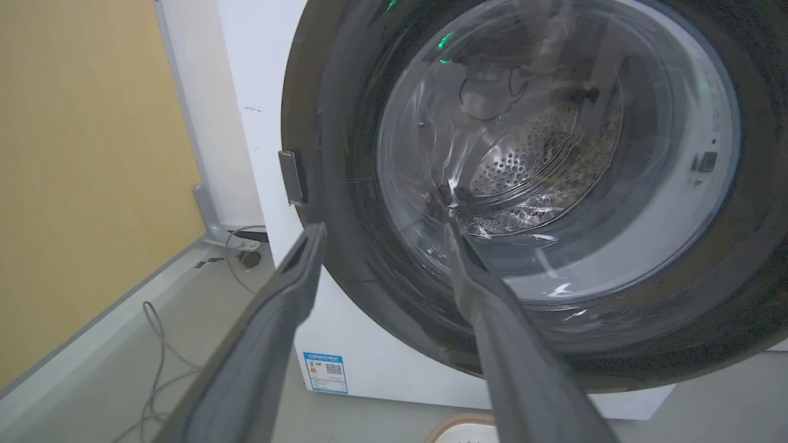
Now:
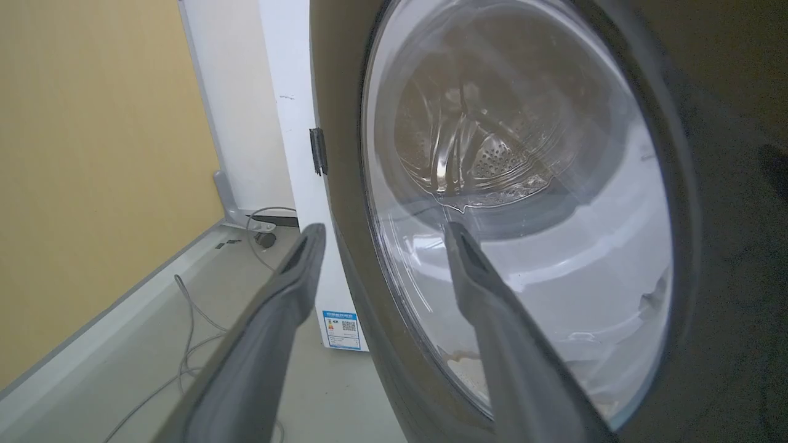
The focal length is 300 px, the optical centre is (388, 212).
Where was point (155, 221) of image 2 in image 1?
[124, 241]
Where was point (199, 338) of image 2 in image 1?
[168, 376]
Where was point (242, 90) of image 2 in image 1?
[224, 98]
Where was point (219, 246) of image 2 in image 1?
[199, 265]
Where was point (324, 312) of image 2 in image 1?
[305, 354]
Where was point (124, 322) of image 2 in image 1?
[87, 354]
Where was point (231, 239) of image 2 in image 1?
[213, 257]
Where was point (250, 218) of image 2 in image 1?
[232, 234]
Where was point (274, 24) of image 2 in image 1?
[234, 19]
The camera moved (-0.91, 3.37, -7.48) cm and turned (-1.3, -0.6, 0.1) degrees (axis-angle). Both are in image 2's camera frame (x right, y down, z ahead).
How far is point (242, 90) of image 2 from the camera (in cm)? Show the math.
Same point in image 1: (224, 98)
Lens distortion: small
Corrected for the turn = (224, 98) rotated by (1.3, 0.6, -0.1) degrees = (226, 91)
Shift in x = 226 − 242 = -16 px
Pixels from centre = 226 − 388 = -162 px
Depth = (focal length × move right − pixels from centre × move ahead) / shift = (300 × (-0.91) − (-162) × (-7.48)) / (-16) = (-273 − 1211.76) / (-16) = -1484.76 / (-16) = 92.8 cm
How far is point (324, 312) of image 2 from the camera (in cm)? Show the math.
Same point in image 1: (305, 354)
Lens distortion: small
Corrected for the turn = (305, 354) rotated by (1.3, 0.6, -0.1) degrees = (309, 346)
Shift in y = 346 − 312 = 34 px
Pixels from centre = 346 − 212 = 134 px
Depth = (focal length × move down − pixels from centre × move ahead) / shift = (300 × 3.37 − 134 × (-7.48)) / 34 = (1011 − (-1002.32)) / 34 = 2013.32 / 34 = 59.2 cm
